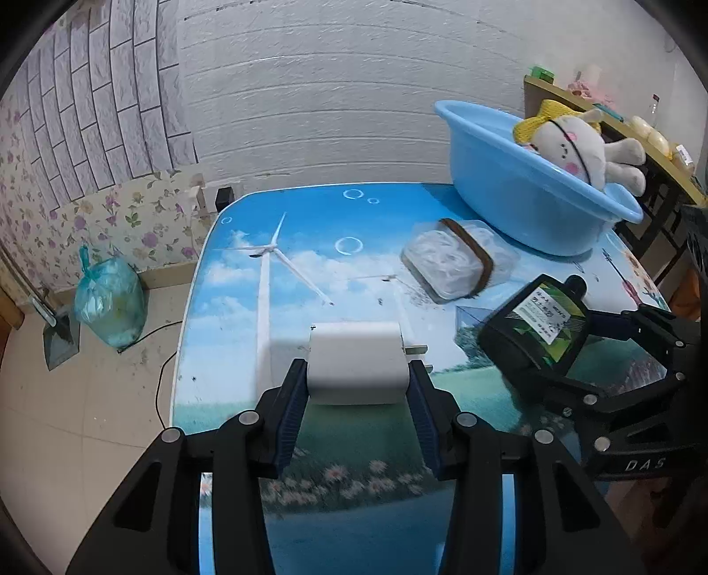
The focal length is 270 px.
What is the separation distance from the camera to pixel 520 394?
13.4 centimetres

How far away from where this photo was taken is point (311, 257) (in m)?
0.200

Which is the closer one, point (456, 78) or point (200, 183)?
point (456, 78)

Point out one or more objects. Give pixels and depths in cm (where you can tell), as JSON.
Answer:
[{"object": "dustpan", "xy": [60, 336]}, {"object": "table", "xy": [248, 310], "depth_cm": 16.6}, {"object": "blue basin", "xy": [522, 195], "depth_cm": 17.7}, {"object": "plush doll", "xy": [575, 146]}, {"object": "white charger plug", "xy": [356, 363], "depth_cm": 11.5}, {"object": "tied blue rubbish bag", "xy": [109, 301]}]

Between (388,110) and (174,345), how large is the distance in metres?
0.916

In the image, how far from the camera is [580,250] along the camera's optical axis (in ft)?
0.659

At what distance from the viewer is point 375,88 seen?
0.502 metres

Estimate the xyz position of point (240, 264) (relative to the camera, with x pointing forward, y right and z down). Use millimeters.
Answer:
(192, -87, -24)

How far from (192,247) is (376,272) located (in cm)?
80.4

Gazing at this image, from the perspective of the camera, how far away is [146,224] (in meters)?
0.641

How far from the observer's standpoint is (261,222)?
0.227 meters

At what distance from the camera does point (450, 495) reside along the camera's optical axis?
10.0 centimetres

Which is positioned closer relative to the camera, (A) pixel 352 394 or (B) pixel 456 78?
(A) pixel 352 394

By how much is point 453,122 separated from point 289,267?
17.8 cm

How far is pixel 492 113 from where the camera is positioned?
10.87 inches

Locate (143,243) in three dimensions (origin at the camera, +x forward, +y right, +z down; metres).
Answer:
(0.685, -0.704, -0.175)

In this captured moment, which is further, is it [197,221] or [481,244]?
[197,221]

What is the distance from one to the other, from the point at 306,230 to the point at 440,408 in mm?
180
